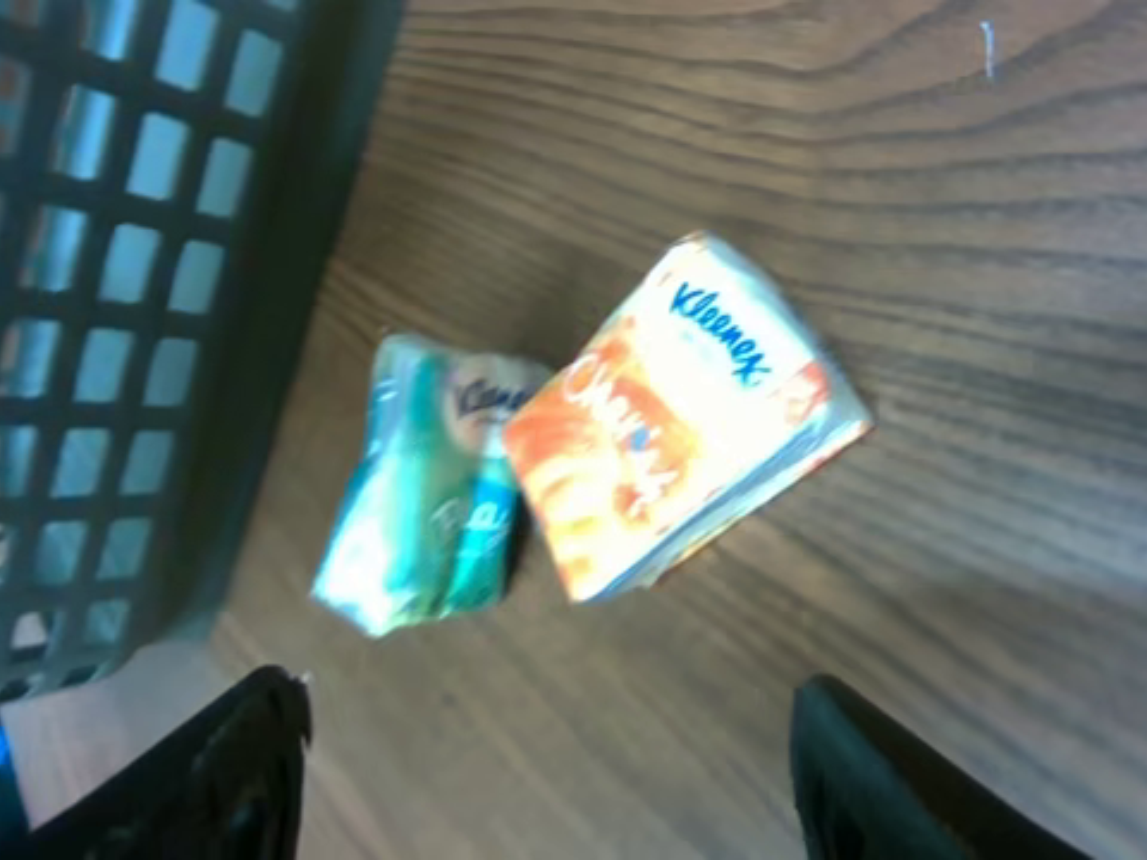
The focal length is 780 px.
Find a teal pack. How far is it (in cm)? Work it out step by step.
Location: (424, 514)
Endpoints: (399, 626), (473, 354)
Size in pixels = √((473 − 399)² + (626 − 354)²) = 282 px
True size ≈ 7.2 cm
Depth = focal length × true size / size in pixels = 780 × 7.2 / 282 = 19.9 cm
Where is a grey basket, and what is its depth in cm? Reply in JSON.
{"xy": [48, 311], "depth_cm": 24.1}
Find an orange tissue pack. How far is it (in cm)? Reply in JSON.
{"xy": [682, 455], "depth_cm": 16.4}
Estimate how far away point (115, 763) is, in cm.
41.2
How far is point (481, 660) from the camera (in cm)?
23.7
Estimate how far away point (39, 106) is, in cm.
21.8
